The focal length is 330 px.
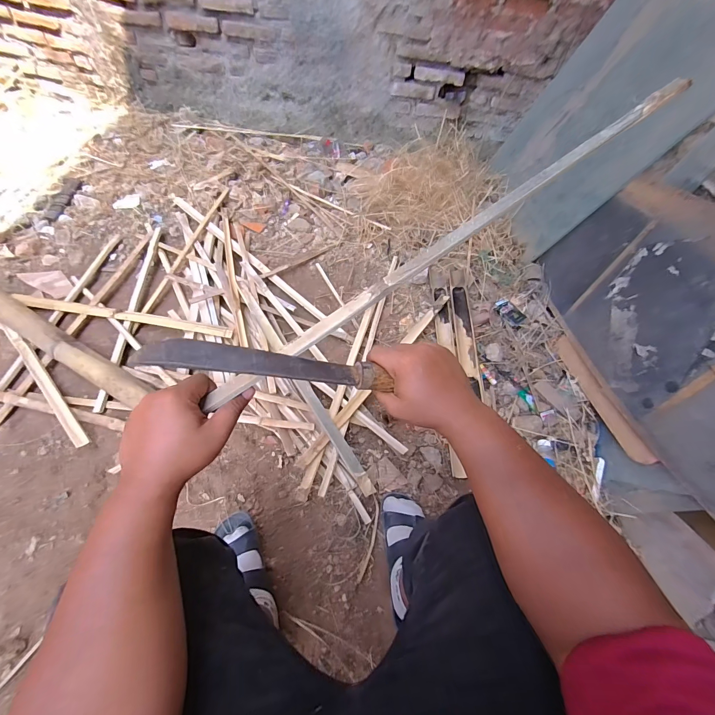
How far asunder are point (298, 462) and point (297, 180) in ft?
4.105

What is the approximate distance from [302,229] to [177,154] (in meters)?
0.717

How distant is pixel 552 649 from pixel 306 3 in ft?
6.899

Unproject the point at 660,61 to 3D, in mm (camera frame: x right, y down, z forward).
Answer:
(881, -860, 965)

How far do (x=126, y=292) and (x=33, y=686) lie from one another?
3.729ft

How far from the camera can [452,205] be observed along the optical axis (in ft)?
4.492

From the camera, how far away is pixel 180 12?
1479mm

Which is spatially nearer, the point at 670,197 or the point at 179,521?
the point at 179,521

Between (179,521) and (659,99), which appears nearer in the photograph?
(659,99)

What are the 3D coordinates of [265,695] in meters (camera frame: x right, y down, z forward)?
(-0.093, 0.342, 0.336)

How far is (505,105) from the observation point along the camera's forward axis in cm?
158.7

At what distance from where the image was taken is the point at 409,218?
4.445 ft

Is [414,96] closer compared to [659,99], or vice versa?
[659,99]

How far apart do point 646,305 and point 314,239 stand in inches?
42.75

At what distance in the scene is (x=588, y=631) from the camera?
276 mm

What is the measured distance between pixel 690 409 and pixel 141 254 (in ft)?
5.327

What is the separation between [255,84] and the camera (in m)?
1.629

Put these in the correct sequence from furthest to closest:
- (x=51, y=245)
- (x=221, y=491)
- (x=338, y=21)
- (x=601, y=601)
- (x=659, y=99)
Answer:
(x=338, y=21) > (x=51, y=245) > (x=221, y=491) > (x=659, y=99) > (x=601, y=601)

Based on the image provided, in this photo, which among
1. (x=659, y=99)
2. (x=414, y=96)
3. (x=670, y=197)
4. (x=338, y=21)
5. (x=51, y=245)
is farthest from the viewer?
(x=414, y=96)

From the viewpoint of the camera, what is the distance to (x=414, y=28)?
1418mm

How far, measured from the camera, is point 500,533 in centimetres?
32.2

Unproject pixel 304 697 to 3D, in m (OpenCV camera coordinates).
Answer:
(-0.056, 0.360, 0.351)

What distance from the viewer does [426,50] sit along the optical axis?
1.469m
